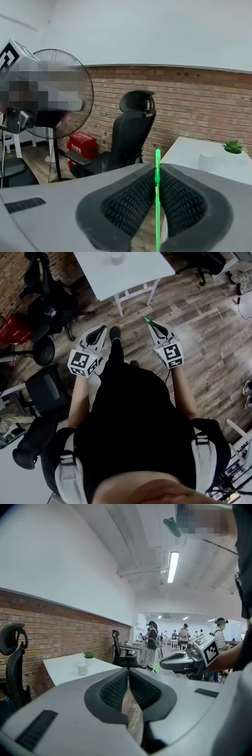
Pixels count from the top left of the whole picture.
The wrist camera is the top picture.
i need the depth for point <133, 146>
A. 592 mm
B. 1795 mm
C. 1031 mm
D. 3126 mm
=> C
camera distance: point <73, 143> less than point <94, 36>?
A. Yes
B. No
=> B
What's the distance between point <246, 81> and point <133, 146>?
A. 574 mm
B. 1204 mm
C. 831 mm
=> B
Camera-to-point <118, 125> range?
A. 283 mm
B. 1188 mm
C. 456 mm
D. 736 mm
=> D
